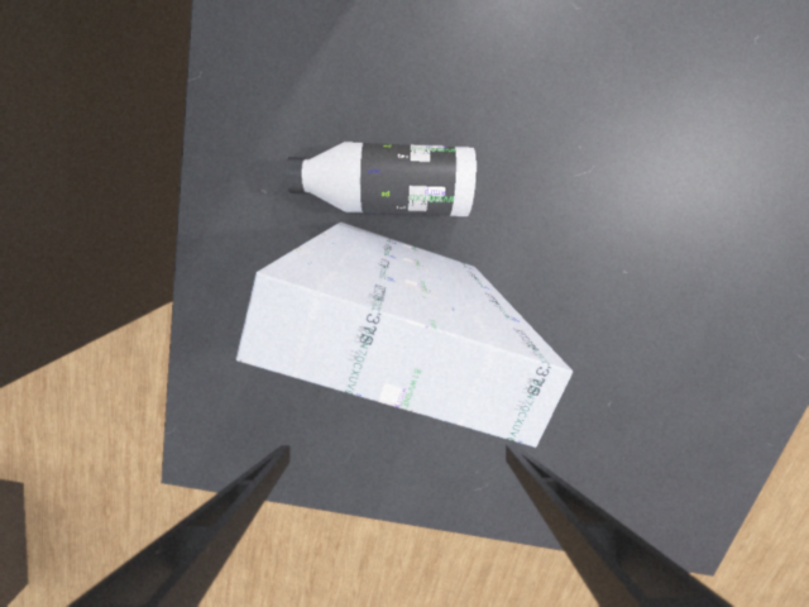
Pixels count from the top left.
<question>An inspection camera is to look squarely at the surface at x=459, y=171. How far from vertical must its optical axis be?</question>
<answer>17 deg</answer>
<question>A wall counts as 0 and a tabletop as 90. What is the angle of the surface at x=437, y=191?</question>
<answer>73 deg</answer>
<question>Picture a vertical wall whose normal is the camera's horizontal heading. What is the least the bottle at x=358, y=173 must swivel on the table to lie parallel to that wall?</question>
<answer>2 deg</answer>
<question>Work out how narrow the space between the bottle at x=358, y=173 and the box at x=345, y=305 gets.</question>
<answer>14 millimeters</answer>
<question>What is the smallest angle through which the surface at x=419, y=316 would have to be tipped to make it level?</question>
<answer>90 deg</answer>
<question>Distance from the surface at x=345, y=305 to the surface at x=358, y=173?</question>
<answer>187 millimeters</answer>
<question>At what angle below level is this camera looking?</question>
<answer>74 deg</answer>
